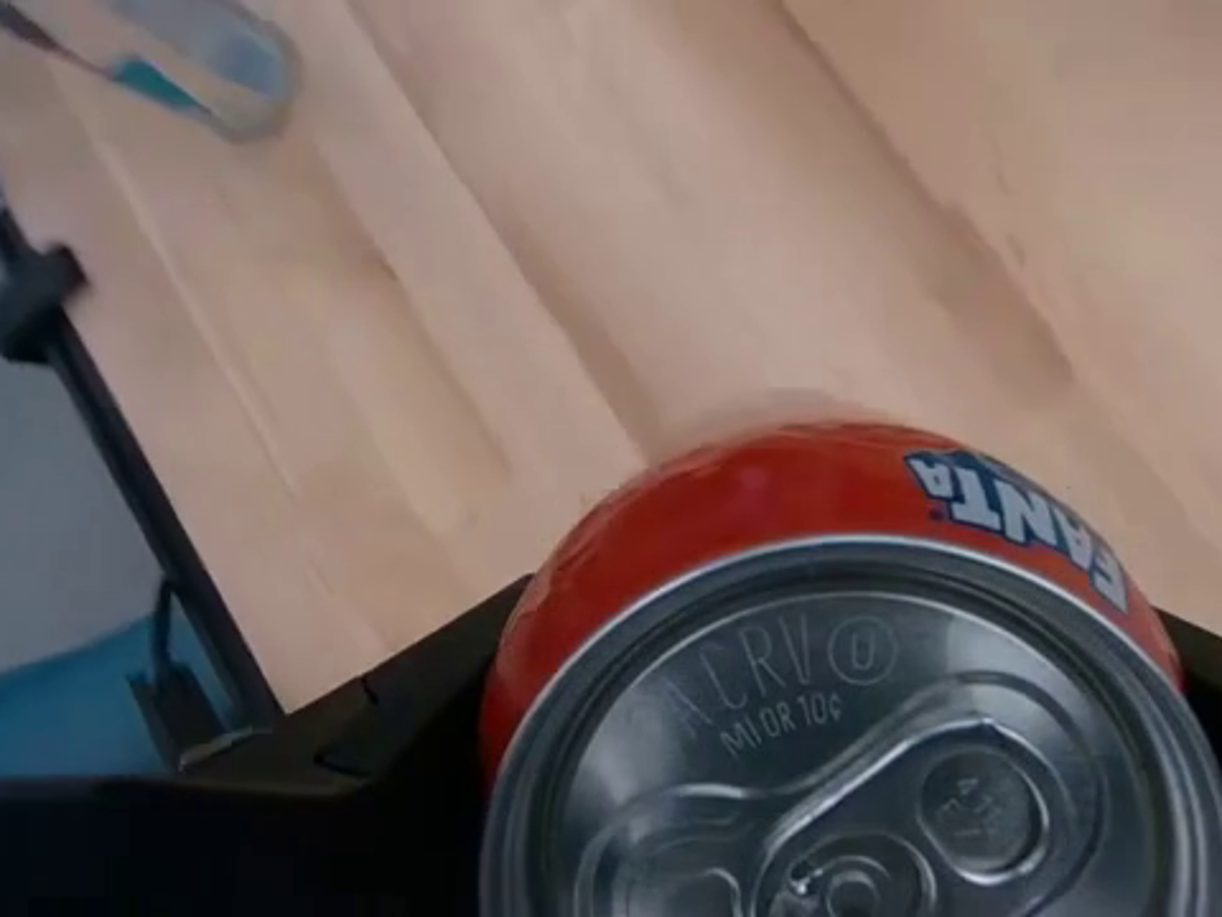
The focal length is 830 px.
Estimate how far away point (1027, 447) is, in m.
0.274
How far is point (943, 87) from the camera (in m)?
0.283
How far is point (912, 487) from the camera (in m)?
0.069
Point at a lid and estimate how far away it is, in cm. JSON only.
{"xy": [856, 737], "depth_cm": 6.2}
